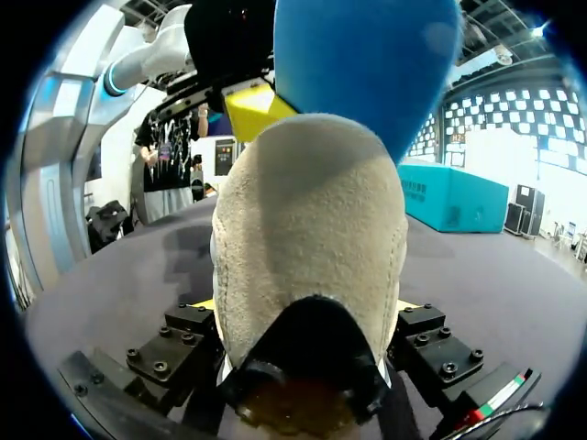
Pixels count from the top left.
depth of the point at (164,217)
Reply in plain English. Estimated at 14.6 in.
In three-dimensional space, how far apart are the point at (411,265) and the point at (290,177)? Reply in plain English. I'd say 8.6 in.
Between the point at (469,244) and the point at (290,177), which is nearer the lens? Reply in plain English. The point at (290,177), by the look of it.
